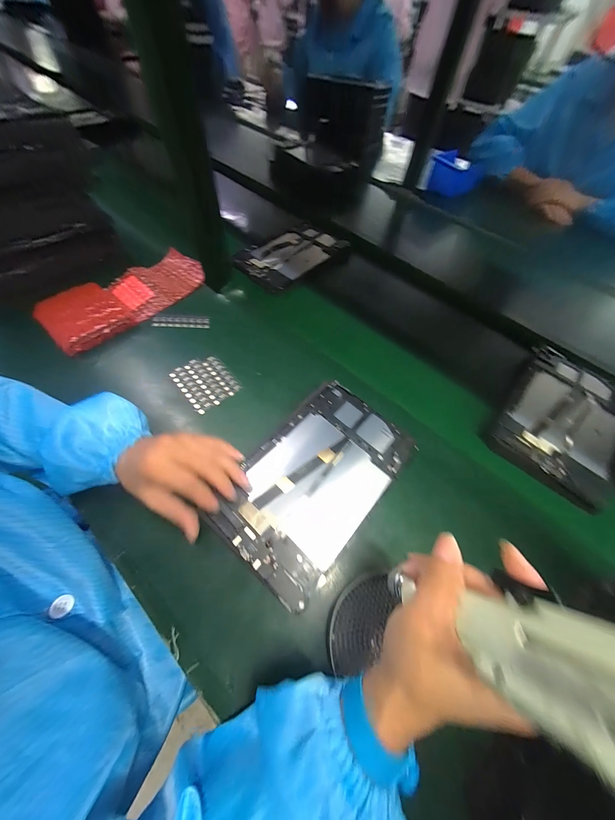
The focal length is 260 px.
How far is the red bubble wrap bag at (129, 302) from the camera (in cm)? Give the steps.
Edge pixels: (47, 334), (200, 263)
Real span ≈ 30.3 cm
Span in the image = sqrt((200 - 47)^2 + (334 - 263)^2) = 169 px
Distance from the camera = focal length * real span / span in the image = 260 * 30.3 / 169 = 46.6 cm
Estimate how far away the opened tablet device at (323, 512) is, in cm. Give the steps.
Edge pixels: (365, 403), (254, 572)
Real span ≈ 24.3 cm
Span in the image = sqrt((365 - 254)^2 + (572 - 403)^2) = 202 px
Distance from the camera = focal length * real span / span in the image = 260 * 24.3 / 202 = 31.3 cm
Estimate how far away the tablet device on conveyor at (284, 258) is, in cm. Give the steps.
Edge pixels: (254, 280), (345, 240)
Real span ≈ 21.8 cm
Span in the image = sqrt((345 - 254)^2 + (280 - 240)^2) = 99 px
Distance from the camera = focal length * real span / span in the image = 260 * 21.8 / 99 = 57.3 cm
